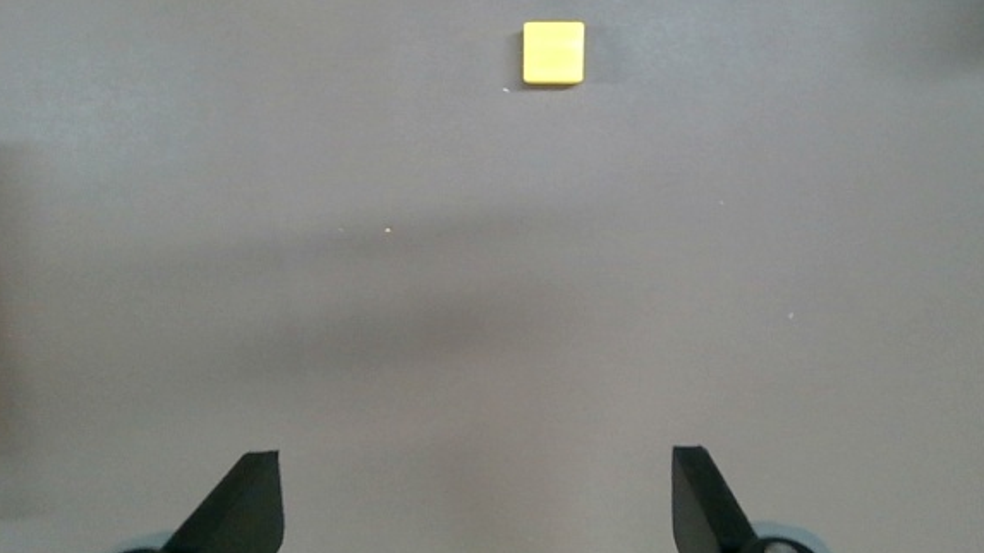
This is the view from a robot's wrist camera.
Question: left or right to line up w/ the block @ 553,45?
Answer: To bring the tool in line with the block @ 553,45, nudge it right.

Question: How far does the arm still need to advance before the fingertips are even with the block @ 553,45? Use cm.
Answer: The block @ 553,45 lies ahead of the gripper tips, along the gripper axis, by 41.5 cm.

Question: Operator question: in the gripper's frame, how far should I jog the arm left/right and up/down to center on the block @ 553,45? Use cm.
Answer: The sideways and vertical offset from the gripper's axis to the block @ 553,45 is 4.2 cm right and 15.9 cm up.

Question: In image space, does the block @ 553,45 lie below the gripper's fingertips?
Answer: No.

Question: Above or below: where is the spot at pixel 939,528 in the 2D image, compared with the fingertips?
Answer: In the 2D image, the spot at pixel 939,528 is below the fingertips.

